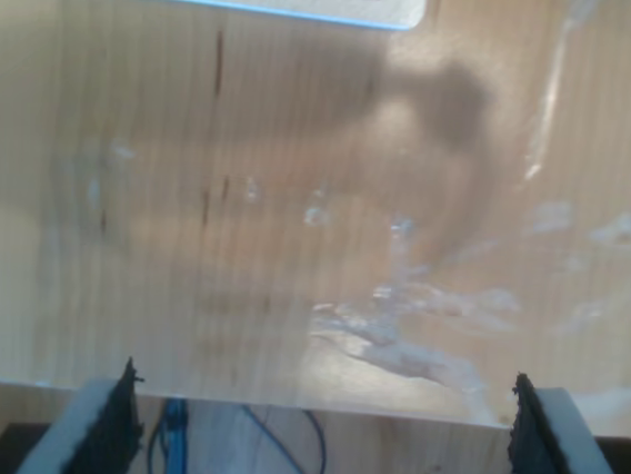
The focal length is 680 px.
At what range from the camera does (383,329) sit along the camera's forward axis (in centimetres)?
20.3

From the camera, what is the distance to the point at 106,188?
7.41 inches

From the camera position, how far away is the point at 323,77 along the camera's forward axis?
0.606 ft

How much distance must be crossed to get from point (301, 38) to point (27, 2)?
0.071 meters

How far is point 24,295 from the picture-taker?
193mm

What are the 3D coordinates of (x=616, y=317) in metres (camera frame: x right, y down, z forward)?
(0.092, 0.025, 0.207)

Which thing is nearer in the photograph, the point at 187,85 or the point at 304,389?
the point at 187,85

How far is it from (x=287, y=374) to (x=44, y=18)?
11.9 cm

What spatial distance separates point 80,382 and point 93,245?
4.1 centimetres

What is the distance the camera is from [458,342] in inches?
8.08

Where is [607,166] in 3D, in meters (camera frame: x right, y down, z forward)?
(0.085, -0.021, 0.196)

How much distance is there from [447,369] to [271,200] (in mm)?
75

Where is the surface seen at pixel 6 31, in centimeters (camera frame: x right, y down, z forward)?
(-8.0, -5.3, 17.8)

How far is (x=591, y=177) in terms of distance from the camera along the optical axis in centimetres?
19.7

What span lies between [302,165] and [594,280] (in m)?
0.095

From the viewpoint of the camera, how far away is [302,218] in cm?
19.4

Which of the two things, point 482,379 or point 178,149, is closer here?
point 178,149

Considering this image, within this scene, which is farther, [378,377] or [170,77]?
[378,377]

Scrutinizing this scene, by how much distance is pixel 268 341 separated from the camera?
20.1 cm

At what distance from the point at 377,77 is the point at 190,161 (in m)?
0.057

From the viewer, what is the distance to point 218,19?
0.179m
